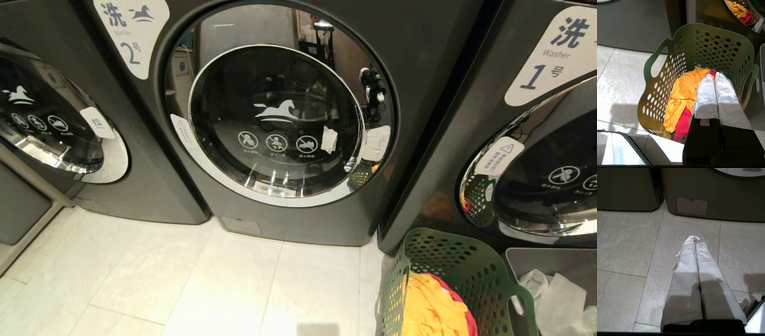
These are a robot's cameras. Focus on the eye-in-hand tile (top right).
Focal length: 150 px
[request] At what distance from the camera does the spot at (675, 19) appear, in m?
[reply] 0.616
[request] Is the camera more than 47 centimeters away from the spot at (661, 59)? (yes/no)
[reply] Yes
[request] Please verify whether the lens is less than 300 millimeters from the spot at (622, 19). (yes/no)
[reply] No
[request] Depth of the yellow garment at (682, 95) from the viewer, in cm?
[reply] 61.4
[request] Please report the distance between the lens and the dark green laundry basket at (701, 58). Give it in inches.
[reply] 25.0
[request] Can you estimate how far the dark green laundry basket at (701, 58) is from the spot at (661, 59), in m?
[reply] 0.295
